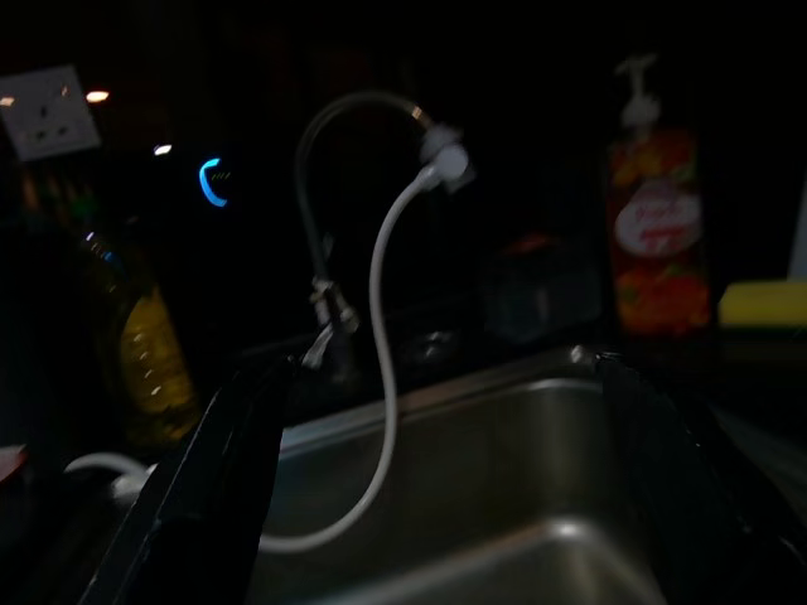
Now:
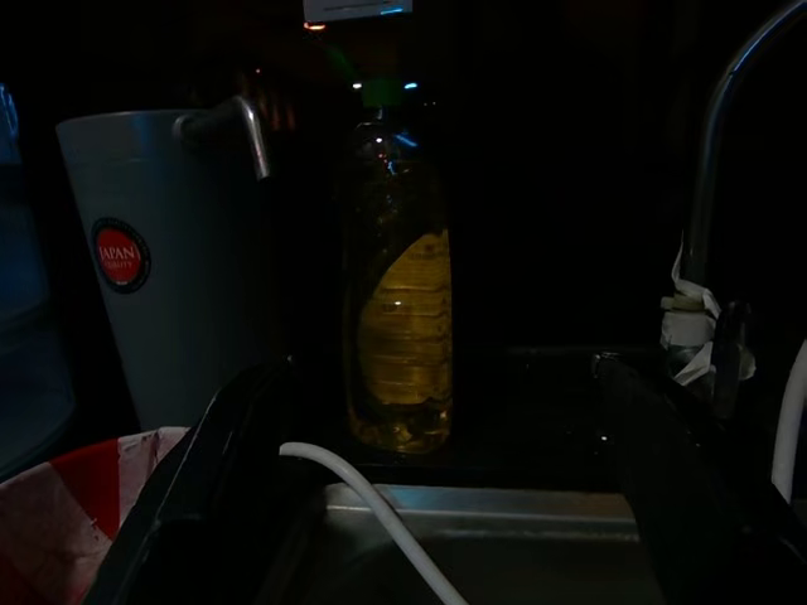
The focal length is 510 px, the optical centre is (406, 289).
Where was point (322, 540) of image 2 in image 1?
[110, 515]
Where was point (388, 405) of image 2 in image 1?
[152, 414]
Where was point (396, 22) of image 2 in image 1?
[92, 153]
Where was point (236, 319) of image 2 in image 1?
[6, 380]
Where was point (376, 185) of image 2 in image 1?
[97, 266]
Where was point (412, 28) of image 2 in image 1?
[106, 156]
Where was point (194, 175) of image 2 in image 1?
out of view
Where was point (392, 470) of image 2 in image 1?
[160, 456]
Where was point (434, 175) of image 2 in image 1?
[138, 251]
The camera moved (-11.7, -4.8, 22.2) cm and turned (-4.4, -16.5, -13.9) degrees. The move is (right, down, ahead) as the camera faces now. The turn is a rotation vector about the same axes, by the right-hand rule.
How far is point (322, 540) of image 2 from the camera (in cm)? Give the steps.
In image 1: (110, 515)
Lens distortion: small
Without the rotation = (110, 515) rotated by (4.4, 16.5, 13.9) degrees = (253, 396)
Disparity in y = 396 - 540 = -144 px
Pixels from centre = 396 - 289 = 107 px
Depth = (focal length · move down - pixels from centre · move ahead) / disparity = (510 · (-4.8) - 107 · 22.2) / (-144) = (-2448 - 2375.4) / (-144) = -4823.4 / (-144) = 33.5 cm
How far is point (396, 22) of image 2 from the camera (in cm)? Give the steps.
In image 1: (92, 153)
Lens distortion: small
Without the rotation = (92, 153) rotated by (4.4, 16.5, 13.9) degrees = (302, 79)
Disparity in x = 302 - 396 = -94 px
Pixels from centre = 302 - 406 = -104 px
Depth = (focal length · move right - pixels from centre · move ahead) / disparity = (510 · (-11.7) - (-104) · 22.2) / (-94) = (-5967 - (-2308.8)) / (-94) = -3658.2 / (-94) = 38.9 cm
